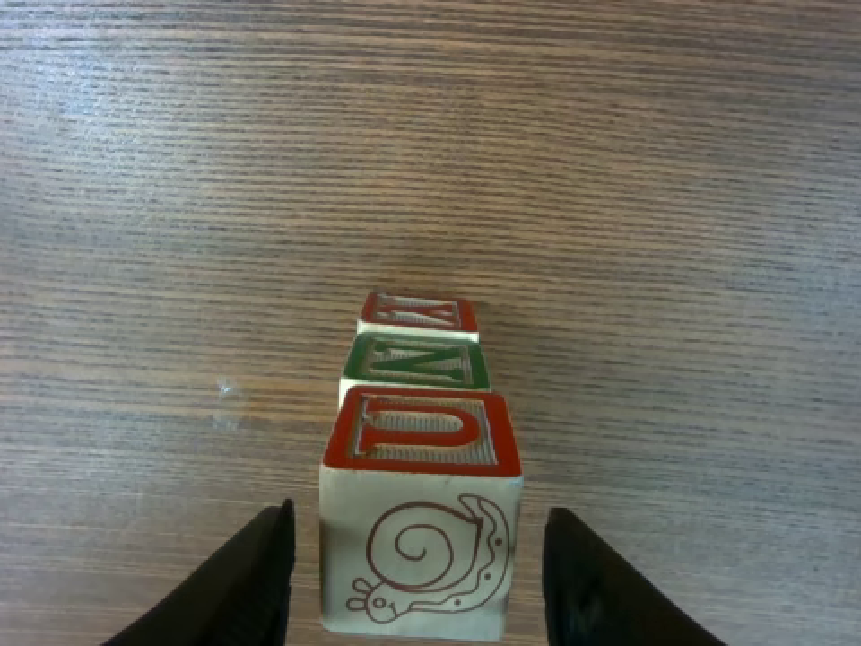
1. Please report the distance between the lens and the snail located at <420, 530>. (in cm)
Roughly 8.7cm from the viewpoint.
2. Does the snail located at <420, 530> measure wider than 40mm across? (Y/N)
N.
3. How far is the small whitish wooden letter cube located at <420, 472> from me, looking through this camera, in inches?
About 3.4in.
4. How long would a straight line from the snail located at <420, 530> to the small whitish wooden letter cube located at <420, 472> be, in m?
Close to 0.009m.
